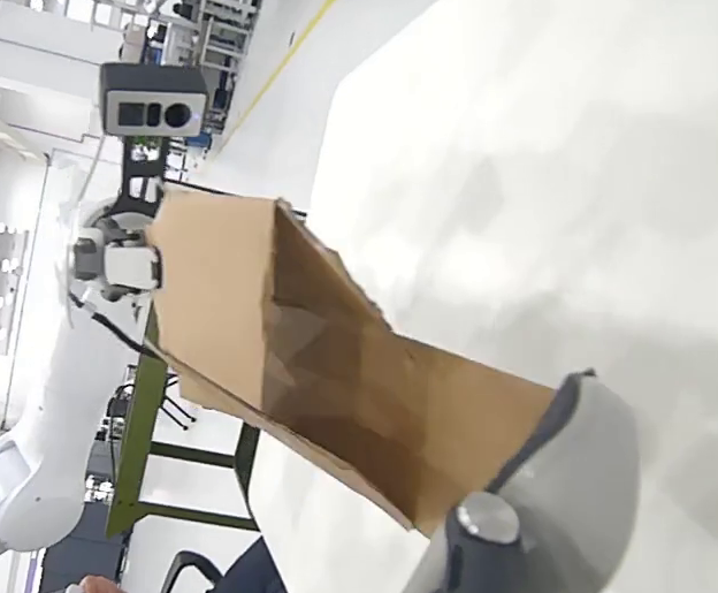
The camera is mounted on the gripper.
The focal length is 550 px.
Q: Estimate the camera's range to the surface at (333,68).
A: ~10.4 feet.
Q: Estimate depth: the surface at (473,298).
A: ~1.3 feet.
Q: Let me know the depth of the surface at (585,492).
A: ~0.3 feet.
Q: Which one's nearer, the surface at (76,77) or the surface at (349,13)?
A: The surface at (349,13).
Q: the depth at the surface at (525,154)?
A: ~1.2 feet.
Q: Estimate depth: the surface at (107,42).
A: ~16.9 feet.
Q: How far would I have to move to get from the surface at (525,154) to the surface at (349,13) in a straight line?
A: ~10.3 feet.
